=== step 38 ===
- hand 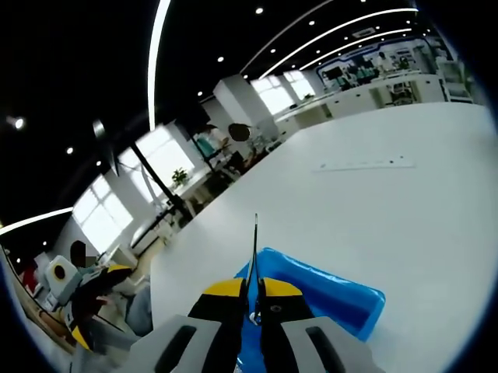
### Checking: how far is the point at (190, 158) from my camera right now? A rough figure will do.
4.2 m.

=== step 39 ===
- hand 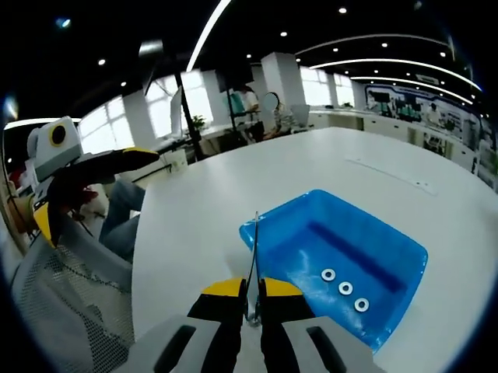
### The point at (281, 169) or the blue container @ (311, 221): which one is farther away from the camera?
The point at (281, 169).

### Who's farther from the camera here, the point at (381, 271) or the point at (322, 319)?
The point at (381, 271).

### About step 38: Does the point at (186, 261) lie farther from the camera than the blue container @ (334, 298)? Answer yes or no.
Yes.

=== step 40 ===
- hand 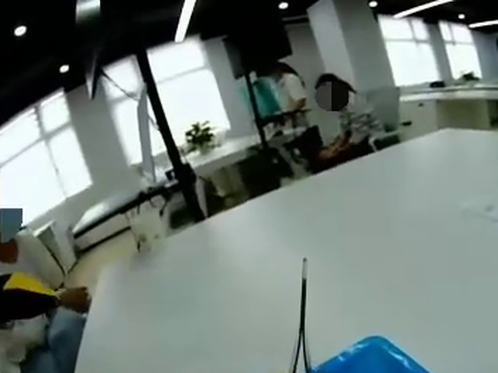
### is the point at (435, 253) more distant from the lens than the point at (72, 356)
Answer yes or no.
No.

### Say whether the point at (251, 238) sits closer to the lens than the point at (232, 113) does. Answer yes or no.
Yes.

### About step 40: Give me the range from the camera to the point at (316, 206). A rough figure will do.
0.5 m.

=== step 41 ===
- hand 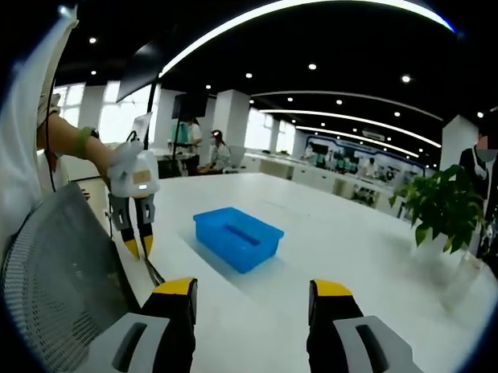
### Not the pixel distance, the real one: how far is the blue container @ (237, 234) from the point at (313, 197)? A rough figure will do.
0.6 m.

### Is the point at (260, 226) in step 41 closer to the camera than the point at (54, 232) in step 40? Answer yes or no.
Yes.

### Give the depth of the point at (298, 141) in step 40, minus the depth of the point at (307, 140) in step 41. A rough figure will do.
-3.2 m.

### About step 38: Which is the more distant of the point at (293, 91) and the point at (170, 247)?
The point at (293, 91).

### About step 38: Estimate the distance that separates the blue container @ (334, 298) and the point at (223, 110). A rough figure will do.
5.1 m.

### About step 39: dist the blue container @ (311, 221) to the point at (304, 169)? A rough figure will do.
0.2 m.

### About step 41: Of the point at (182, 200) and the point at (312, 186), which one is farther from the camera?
The point at (312, 186).

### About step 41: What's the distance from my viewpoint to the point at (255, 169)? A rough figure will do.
3.5 m.

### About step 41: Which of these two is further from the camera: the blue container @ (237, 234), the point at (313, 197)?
The point at (313, 197).

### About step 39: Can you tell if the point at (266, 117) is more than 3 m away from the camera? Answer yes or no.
Yes.

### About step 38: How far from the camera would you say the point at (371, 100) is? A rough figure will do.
1.5 m.

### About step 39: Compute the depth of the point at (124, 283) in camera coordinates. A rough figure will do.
0.2 m.

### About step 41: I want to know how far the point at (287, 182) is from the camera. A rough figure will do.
1.2 m.

